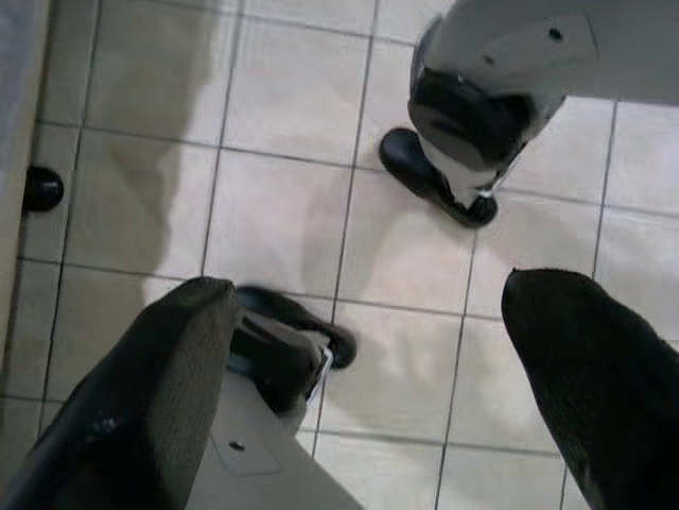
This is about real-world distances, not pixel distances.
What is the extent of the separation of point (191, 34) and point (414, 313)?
50.5cm

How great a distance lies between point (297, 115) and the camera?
0.602 meters

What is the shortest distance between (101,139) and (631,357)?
2.133 ft

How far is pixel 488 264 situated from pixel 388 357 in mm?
206

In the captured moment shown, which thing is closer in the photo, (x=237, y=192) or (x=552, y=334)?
(x=552, y=334)

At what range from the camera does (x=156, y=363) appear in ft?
0.205

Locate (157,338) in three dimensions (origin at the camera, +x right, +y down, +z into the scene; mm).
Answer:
(-29, 13, 67)

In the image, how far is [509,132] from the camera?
0.267m

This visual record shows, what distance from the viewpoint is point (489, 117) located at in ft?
0.866

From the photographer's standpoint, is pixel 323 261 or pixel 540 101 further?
pixel 323 261

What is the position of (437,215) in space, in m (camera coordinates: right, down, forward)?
(0.142, -0.058, 0.632)

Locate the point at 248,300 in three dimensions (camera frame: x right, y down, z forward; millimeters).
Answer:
(-128, 63, 584)

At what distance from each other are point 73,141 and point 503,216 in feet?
2.030

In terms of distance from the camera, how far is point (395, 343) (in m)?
0.637

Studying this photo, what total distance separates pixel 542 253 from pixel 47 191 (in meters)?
0.700

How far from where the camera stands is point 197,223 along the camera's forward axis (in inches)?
23.50

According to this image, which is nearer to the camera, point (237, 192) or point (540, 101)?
point (540, 101)

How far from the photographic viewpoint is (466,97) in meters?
0.262

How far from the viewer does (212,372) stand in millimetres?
86

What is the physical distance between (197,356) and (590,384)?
0.067 metres

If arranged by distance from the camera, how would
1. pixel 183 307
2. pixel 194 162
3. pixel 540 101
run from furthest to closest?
pixel 194 162
pixel 540 101
pixel 183 307

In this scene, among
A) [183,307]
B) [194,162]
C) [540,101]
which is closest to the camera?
[183,307]

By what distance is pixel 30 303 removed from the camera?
1.876ft
